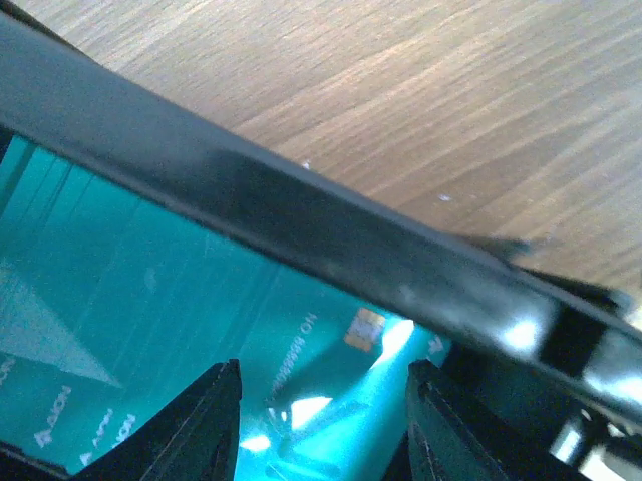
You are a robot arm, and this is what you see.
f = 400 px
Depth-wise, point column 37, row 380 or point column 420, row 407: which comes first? Point column 420, row 407
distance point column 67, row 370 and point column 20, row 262 Approximately 3.5 centimeters
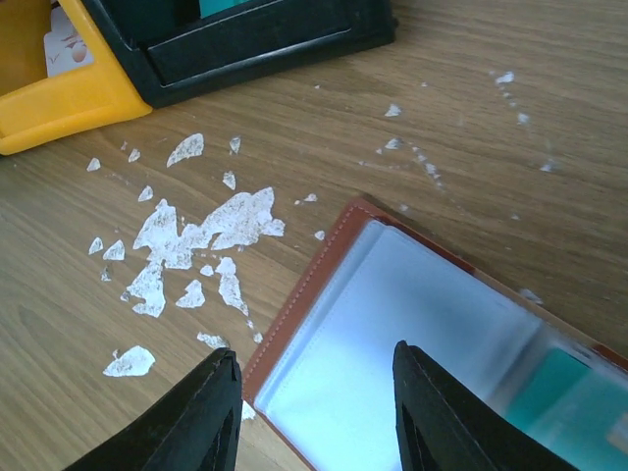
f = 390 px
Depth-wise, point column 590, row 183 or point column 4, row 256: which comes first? Point column 590, row 183
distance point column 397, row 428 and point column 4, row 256 Approximately 29.1 centimeters
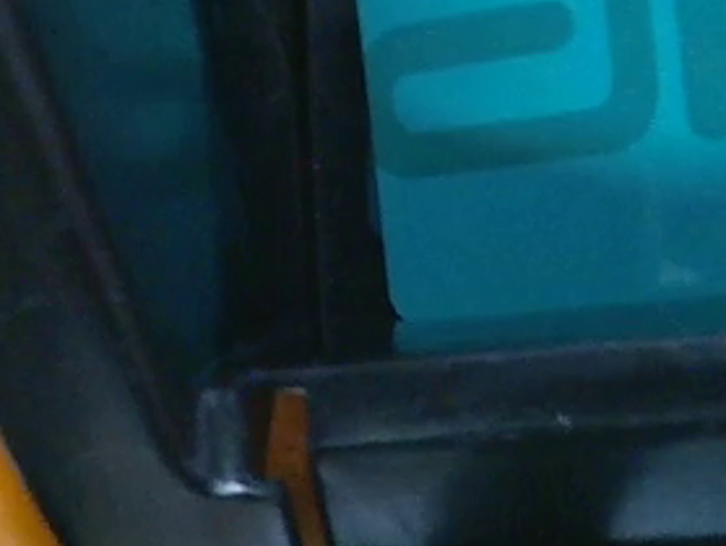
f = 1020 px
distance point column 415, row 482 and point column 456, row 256 Approximately 3.5 centimeters
